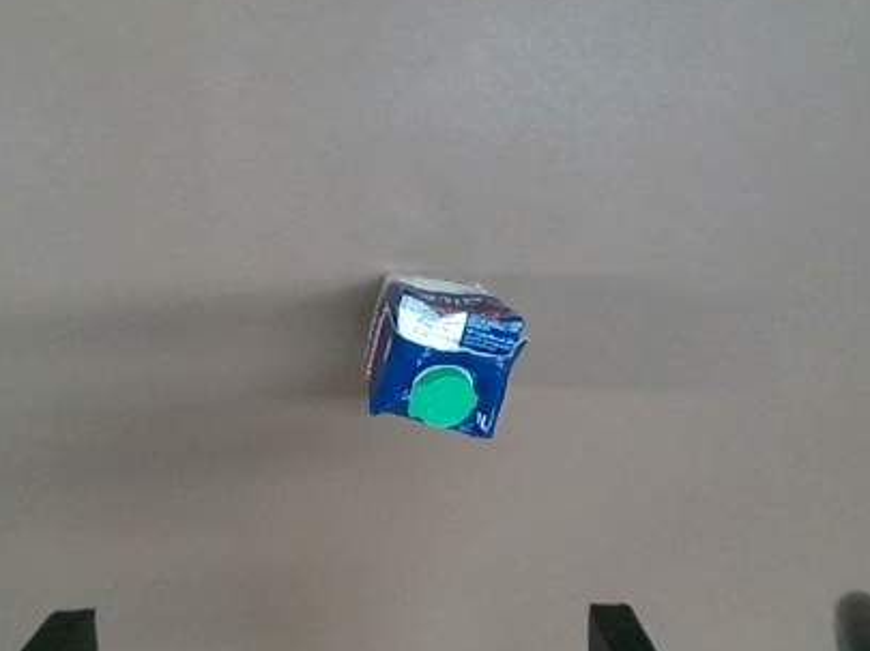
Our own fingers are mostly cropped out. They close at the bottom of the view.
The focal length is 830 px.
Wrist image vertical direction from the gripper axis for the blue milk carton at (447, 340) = up
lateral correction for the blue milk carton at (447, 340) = right
